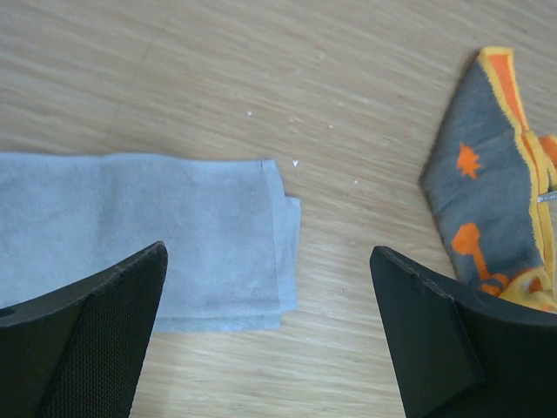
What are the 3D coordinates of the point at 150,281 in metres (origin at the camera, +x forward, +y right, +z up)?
(0.131, -0.049, -0.027)

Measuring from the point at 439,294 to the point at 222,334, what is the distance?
0.26 meters

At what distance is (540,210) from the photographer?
1.253 ft

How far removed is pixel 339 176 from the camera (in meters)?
0.34

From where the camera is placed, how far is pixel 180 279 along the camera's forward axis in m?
0.30

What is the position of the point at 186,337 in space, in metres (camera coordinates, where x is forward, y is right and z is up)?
(0.303, -0.082, -0.112)

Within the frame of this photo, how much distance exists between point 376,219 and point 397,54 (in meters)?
0.18

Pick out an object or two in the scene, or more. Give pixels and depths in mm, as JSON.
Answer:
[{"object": "patterned towel", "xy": [484, 205], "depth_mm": 369}, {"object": "grey towel", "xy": [148, 231], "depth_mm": 297}]

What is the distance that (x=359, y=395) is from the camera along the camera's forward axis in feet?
1.12

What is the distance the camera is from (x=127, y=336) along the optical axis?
0.360 ft

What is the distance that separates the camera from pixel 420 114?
368 millimetres

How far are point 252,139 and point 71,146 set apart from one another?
0.15 meters

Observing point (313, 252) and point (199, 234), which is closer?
point (199, 234)

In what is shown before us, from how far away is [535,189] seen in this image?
0.37 metres

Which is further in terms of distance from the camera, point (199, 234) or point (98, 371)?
point (199, 234)

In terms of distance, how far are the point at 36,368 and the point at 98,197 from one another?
0.25m

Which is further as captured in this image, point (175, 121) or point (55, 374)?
point (175, 121)

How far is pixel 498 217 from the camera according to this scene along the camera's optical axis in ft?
1.25
